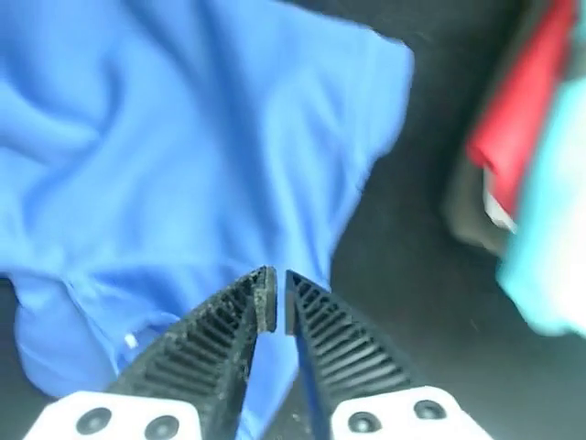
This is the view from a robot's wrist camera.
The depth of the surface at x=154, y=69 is 20.3 cm.
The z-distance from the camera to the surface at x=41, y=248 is 20.0 cm.
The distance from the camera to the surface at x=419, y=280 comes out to 22.8 cm.
